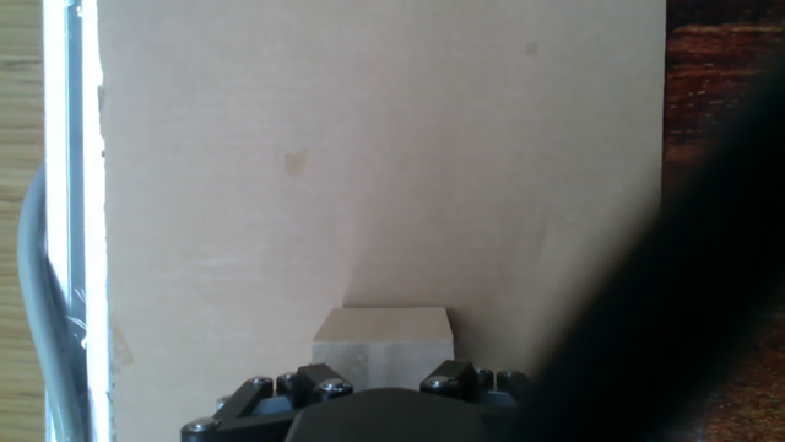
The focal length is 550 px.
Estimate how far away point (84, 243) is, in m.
0.30
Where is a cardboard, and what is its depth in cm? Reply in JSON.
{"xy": [380, 152], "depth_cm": 28.8}
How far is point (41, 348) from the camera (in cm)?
30.1
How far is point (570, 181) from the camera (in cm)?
28.3
